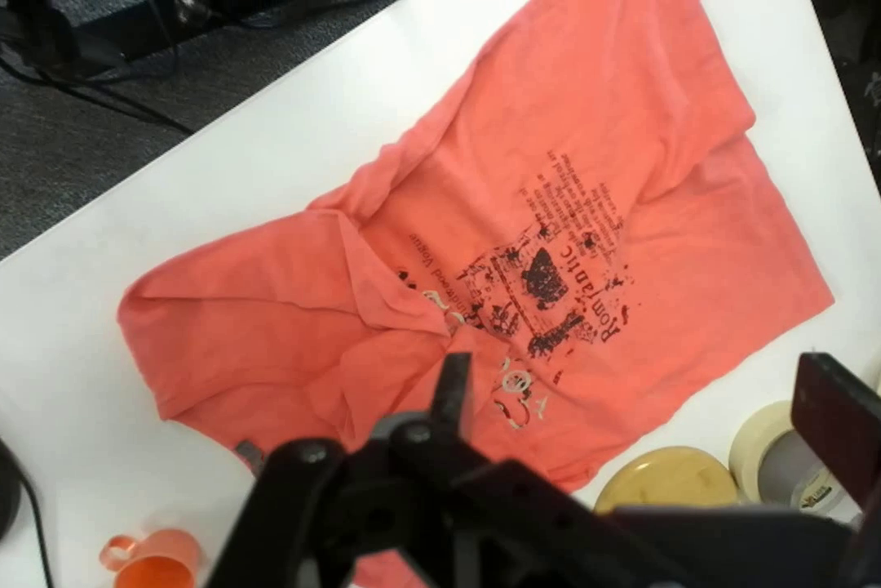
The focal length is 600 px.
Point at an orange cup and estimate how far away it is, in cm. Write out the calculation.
Pixel: (155, 562)
Edges: (99, 558), (199, 558)
Span in pixels = 199 − 99 = 100 px
True span ≈ 8.6 cm
Distance from the camera = focal length × true span ÷ span in pixels = 600 × 8.6 ÷ 100 = 51.6 cm
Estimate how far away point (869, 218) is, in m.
0.586
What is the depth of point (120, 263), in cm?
44.1
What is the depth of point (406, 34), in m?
0.442
